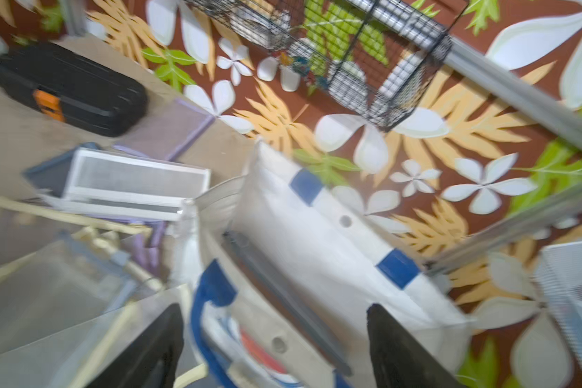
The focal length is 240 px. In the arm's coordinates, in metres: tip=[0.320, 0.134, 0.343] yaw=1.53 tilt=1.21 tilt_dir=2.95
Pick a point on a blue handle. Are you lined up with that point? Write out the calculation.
Blue handle: pixel (216, 291)
Going straight down, the gripper lands at: (186, 375)
Error right in the image ≈ -0.008 m (as if seen from straight overhead; perspective puts the point's pixel right of the landing spot)
Error up in the image ≈ 0.043 m
Image right, in the arm's axes = (cos(yaw), sin(yaw)) = (cos(1.53), sin(1.53)) = (0.041, 0.999)
Image up, in the arm's axes = (-sin(yaw), cos(yaw)) = (-0.999, 0.041)
Move = error right × image right + error up × image up = -0.008 × (0.041, 0.999) + 0.043 × (-0.999, 0.041) = (-0.043, -0.006) m
New position = tip + move = (0.320, 0.134) + (-0.043, -0.006) = (0.277, 0.128) m
Distance to move = √((-0.043)² + (-0.006)²) = 0.043 m
Lined up (within 0.02 m)? 0.043 ≥ 0.02, so no
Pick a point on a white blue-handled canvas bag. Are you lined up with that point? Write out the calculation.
White blue-handled canvas bag: pixel (347, 270)
Going straight down, the gripper lands at: (186, 375)
Error right in the image ≈ 0.168 m
Error up in the image ≈ 0.102 m
Image right, in the arm's axes = (cos(yaw), sin(yaw)) = (cos(1.53), sin(1.53)) = (0.041, 0.999)
Image up, in the arm's axes = (-sin(yaw), cos(yaw)) = (-0.999, 0.041)
Move = error right × image right + error up × image up = 0.168 × (0.041, 0.999) + 0.102 × (-0.999, 0.041) = (-0.095, 0.172) m
New position = tip + move = (0.320, 0.134) + (-0.095, 0.172) = (0.225, 0.306) m
Distance to move = √((-0.095)² + 0.172²) = 0.196 m
Lined up (within 0.02 m)? 0.196 ≥ 0.02, so no
